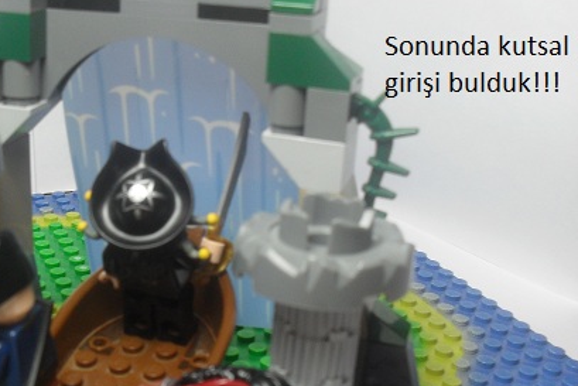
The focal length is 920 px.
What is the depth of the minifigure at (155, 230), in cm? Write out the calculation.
Opposite edges: (124, 143), (173, 342)
Actual size: about 4.6 cm
Apparent size = sqrt((173 - 124)^2 + (342 - 143)^2) = 205 px
Distance = focal length * actual size / apparent size = 920 * 4.6 / 205 = 20.6 cm
